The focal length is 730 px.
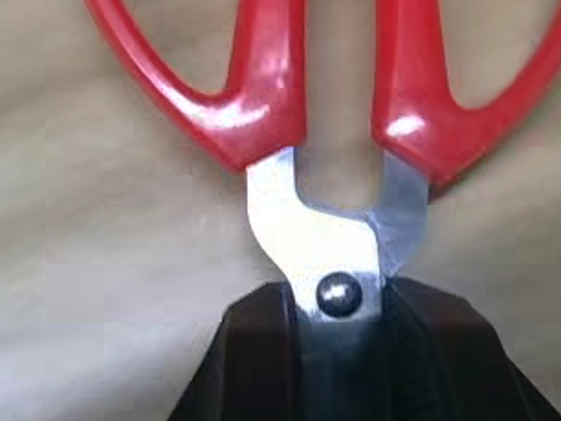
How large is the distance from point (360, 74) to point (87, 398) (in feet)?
0.21

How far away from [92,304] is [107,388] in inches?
0.48

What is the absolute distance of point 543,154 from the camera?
11.3cm

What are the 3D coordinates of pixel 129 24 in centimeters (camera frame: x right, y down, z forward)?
(-2.1, -2.6, 10.2)

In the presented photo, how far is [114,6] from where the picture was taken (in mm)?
102

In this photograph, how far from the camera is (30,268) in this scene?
10.5 cm

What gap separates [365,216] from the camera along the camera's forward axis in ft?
0.32

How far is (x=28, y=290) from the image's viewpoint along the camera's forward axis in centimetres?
10.4

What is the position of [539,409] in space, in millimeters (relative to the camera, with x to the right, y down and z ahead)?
(26, 20, 71)

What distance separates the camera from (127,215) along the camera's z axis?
0.11 meters

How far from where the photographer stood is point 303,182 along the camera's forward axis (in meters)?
0.11

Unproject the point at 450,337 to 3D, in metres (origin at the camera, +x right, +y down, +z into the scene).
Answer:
(0.019, 0.014, 0.079)

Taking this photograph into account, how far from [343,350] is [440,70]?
42 millimetres

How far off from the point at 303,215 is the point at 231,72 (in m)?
0.02

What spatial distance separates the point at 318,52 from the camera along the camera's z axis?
0.11 metres

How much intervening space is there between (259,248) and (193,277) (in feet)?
0.04

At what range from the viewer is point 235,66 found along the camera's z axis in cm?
10.1

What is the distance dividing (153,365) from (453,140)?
0.05 m
